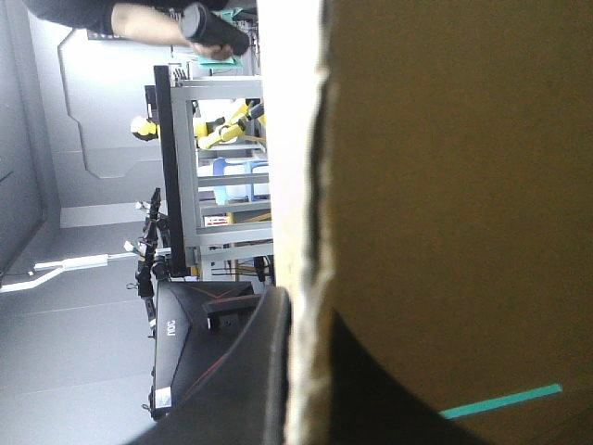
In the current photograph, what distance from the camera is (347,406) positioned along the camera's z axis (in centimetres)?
6.7

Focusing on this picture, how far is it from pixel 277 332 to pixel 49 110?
15.839 feet

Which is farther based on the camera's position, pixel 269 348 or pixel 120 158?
pixel 120 158

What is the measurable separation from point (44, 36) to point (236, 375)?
485.1 cm

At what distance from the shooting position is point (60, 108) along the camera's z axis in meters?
4.281

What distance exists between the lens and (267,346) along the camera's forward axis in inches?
3.39

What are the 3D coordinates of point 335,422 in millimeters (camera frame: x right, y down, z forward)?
(6, 30, 63)

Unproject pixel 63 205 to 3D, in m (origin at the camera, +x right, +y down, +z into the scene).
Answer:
(-2.210, 0.054, 4.456)

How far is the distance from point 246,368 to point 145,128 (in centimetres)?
372.1

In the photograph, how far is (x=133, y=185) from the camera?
14.615 feet

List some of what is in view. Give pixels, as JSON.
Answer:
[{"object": "grey metal rack", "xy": [208, 182]}, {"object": "grey panelled wall", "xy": [84, 139]}]

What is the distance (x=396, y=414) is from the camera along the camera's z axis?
0.065m

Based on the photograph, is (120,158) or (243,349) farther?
(120,158)

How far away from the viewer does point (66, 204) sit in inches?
175.42

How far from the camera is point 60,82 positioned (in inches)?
166.38

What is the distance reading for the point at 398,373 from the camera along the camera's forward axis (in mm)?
111

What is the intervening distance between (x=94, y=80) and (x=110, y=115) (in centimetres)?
34.0
